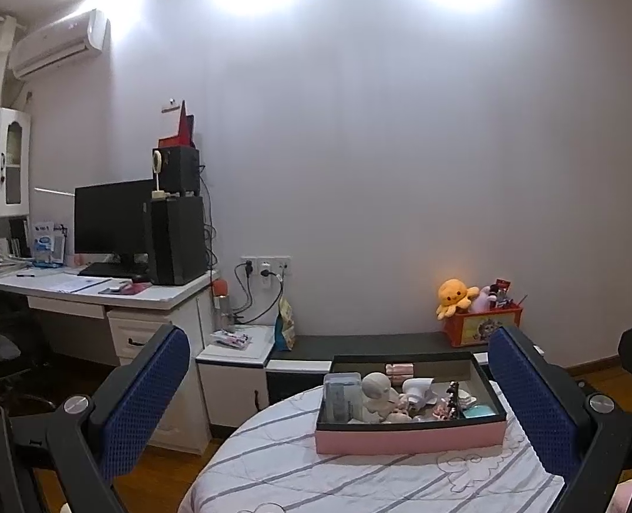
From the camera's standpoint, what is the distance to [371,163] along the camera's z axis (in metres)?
1.565

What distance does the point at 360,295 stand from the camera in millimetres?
1657

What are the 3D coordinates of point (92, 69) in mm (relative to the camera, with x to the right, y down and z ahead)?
(-1364, -1071, 1646)

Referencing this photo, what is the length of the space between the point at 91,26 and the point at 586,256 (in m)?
3.028

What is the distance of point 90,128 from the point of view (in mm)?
1695

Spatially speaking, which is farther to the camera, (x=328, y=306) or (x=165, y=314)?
(x=328, y=306)

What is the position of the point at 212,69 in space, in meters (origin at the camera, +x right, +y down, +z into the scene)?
(-0.531, -0.917, 1.578)

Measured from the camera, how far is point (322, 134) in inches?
61.75

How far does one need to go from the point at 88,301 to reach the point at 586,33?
2.830 m

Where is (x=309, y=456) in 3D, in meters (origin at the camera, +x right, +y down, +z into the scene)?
(-0.013, 0.285, 0.458)

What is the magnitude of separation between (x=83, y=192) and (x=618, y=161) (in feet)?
9.446

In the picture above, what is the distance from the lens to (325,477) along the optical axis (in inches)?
16.28

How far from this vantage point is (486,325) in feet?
4.611

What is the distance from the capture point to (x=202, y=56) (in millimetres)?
1573

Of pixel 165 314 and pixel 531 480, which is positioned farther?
pixel 165 314

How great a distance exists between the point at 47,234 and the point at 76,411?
235.6 cm

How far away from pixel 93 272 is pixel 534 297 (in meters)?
2.204

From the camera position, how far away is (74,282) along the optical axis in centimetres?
140.7

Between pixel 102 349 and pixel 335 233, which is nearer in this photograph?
pixel 335 233

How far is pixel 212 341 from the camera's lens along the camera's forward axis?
5.008 feet

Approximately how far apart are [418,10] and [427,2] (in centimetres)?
7.9

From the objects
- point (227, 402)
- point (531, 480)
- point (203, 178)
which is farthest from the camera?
point (203, 178)

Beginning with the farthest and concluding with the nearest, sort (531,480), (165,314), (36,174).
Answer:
1. (36,174)
2. (165,314)
3. (531,480)
